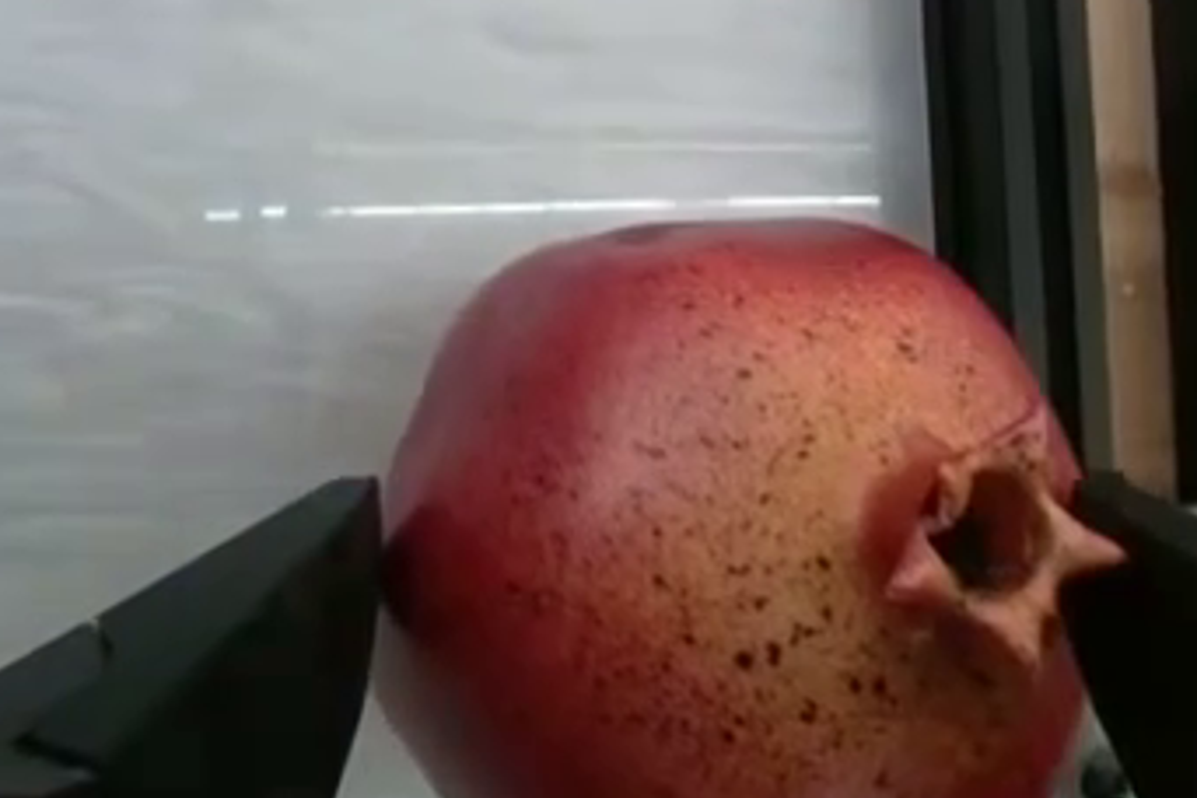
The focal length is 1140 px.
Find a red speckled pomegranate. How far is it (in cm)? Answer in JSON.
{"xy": [719, 596], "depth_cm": 9.4}
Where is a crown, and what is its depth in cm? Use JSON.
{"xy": [981, 537], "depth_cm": 9.9}
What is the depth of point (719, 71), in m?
0.182
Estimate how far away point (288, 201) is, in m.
0.159
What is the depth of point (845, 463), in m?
0.098
